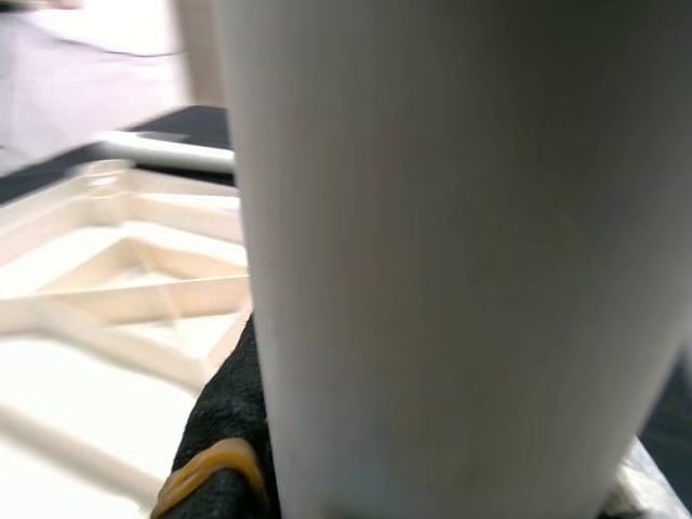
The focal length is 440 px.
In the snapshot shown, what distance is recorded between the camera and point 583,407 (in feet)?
0.18

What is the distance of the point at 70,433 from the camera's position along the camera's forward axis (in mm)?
225

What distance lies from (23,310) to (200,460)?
0.985 ft

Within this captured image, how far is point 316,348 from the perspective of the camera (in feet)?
0.19

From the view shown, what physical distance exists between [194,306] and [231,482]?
25.4 cm

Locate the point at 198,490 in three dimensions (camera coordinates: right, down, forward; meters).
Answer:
(-0.020, 0.032, 0.059)

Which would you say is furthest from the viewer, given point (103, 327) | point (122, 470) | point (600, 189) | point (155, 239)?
point (155, 239)

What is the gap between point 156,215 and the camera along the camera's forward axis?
391 millimetres

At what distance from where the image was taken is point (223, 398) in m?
0.07

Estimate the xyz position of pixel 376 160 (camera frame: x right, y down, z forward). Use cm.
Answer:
(0.3, -1.0, 4.4)

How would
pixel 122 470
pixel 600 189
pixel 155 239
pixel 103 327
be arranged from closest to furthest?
1. pixel 600 189
2. pixel 122 470
3. pixel 103 327
4. pixel 155 239

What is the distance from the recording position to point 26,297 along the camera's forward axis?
30.0 centimetres

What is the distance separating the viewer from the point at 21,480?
0.20 metres

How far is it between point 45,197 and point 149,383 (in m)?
0.29

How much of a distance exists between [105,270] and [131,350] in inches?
4.15

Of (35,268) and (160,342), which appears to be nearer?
(160,342)

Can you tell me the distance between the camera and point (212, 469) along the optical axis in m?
0.06

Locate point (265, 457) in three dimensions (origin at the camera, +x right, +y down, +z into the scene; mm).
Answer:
(-12, 31, 66)

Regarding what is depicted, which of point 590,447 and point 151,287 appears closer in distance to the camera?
point 590,447

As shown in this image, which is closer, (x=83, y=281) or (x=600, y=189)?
(x=600, y=189)

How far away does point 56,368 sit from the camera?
26.6 cm

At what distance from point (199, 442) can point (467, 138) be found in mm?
55

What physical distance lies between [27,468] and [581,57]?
0.26 meters
